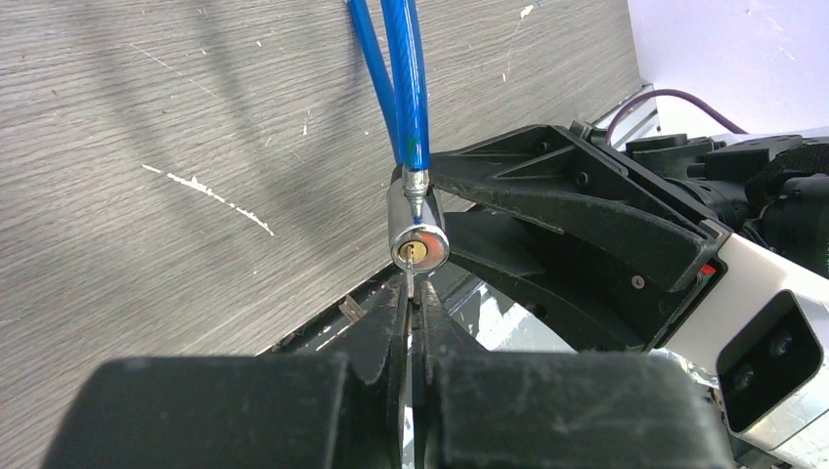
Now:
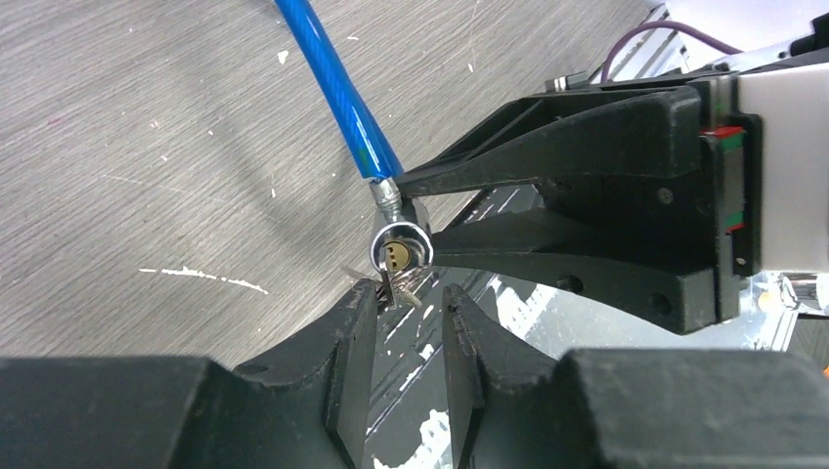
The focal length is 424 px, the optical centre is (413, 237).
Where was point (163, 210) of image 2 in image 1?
[187, 108]
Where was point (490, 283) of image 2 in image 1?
[478, 288]
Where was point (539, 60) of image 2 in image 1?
[557, 93]
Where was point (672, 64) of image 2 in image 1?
[649, 138]
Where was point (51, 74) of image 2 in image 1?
out of view
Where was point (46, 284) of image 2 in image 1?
[24, 146]
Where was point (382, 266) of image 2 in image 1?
moved
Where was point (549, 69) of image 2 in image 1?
[562, 105]
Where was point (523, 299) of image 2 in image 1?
[501, 312]
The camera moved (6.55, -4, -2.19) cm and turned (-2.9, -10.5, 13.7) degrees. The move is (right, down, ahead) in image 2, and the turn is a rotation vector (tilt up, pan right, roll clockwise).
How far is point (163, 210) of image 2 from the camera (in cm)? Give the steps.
In image 1: (187, 108)
Lens distortion: small
Without the rotation = (187, 108) rotated by (2.9, 10.5, -13.7) degrees = (252, 141)
Disparity in x = 252 − 163 = 89 px
Pixels from centre = 252 − 413 = -161 px
Depth = (focal length × move right − pixels from centre × move ahead) / disparity = (424 × 6.55 − (-161) × (-2.19)) / 89 = (2777.2 − 352.59) / 89 = 2424.61 / 89 = 27.2 cm
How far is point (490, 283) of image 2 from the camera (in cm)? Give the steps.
In image 1: (478, 288)
Lens distortion: small
Without the rotation = (478, 288) rotated by (2.9, 10.5, -13.7) degrees = (568, 241)
Disparity in x = 568 − 490 = 78 px
Pixels from centre = 568 − 413 = 155 px
Depth = (focal length × move right − pixels from centre × move ahead) / disparity = (424 × 6.55 − 155 × (-2.19)) / 78 = (2777.2 − (-339.45)) / 78 = 3116.65 / 78 = 40.0 cm
